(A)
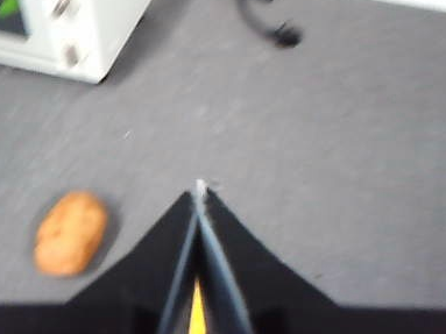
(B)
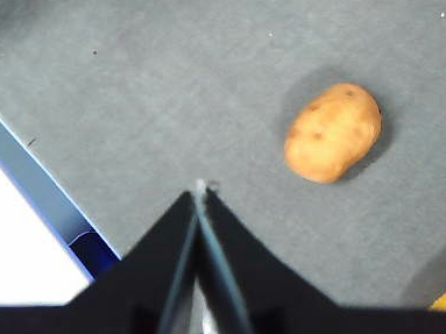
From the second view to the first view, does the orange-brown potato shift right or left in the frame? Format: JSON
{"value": "left"}
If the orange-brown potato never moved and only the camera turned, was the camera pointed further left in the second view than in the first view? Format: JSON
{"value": "yes"}
